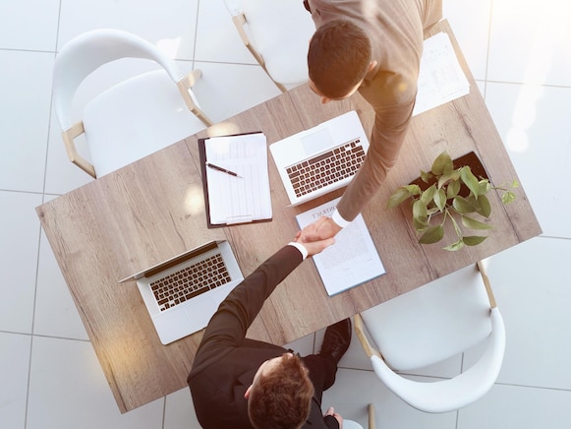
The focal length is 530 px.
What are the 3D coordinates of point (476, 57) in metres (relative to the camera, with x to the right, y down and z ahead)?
(0.95, -0.78, 2.62)

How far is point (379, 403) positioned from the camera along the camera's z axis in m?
2.57

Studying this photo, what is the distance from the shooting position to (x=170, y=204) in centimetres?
190

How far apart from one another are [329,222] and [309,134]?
325 mm

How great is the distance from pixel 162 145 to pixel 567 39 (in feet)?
6.61

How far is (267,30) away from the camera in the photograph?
7.21 feet

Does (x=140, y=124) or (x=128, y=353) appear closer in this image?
(x=128, y=353)

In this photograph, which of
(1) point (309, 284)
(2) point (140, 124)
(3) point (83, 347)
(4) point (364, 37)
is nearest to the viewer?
(4) point (364, 37)

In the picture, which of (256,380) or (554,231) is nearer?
(256,380)

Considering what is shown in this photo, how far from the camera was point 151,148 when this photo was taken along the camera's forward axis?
7.32 feet

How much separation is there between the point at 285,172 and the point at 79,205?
2.53 ft

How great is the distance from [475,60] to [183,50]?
1.49 meters

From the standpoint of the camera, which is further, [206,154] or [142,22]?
[142,22]

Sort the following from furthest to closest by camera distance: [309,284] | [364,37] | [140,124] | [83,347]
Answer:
[83,347]
[140,124]
[309,284]
[364,37]

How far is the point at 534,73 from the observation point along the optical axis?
258cm

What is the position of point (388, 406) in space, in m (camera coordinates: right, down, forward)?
(0.50, 0.93, 2.56)

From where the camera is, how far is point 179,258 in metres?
1.81

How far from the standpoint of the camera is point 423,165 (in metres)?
1.79

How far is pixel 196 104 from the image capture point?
2233 mm

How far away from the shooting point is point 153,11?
2.76 m

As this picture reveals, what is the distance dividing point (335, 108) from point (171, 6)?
1404mm

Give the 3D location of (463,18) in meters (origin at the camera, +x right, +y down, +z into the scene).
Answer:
(0.89, -0.98, 2.61)

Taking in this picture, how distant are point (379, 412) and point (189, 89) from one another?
5.76 ft
